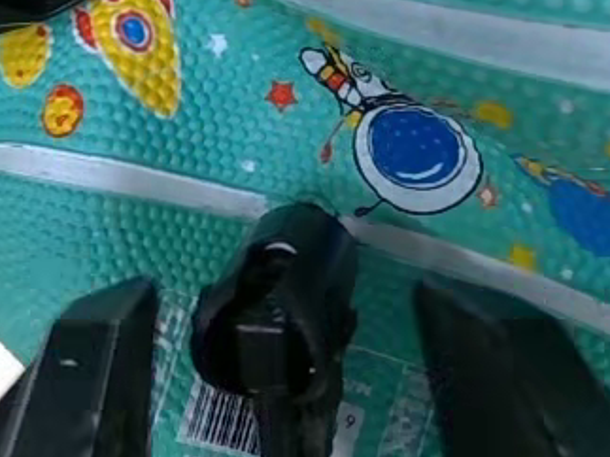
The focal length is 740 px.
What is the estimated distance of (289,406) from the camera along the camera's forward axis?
0.292 feet

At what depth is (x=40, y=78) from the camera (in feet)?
0.42

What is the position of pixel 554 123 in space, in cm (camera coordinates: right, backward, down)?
(2.6, -8.2, -1.1)

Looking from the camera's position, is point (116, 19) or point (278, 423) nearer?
point (278, 423)

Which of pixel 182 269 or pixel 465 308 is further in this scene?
pixel 182 269

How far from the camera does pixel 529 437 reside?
7.0cm

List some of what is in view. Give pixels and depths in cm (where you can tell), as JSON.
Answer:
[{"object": "white barcode label", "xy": [223, 418], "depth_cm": 12.4}, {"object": "needle", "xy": [278, 327]}]

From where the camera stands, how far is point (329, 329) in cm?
9.1

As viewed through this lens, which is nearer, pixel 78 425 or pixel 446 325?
pixel 78 425

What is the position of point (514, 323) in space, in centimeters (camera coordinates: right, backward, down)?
(2.2, -8.0, 1.0)

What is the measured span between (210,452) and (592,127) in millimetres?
80

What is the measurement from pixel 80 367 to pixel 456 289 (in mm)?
47

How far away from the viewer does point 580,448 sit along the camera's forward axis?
6.6cm

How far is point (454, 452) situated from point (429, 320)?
0.02 meters

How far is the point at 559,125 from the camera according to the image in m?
0.08

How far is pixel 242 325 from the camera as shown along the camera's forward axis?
88 millimetres

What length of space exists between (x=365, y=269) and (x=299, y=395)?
37 millimetres

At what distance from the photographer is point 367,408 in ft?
0.39
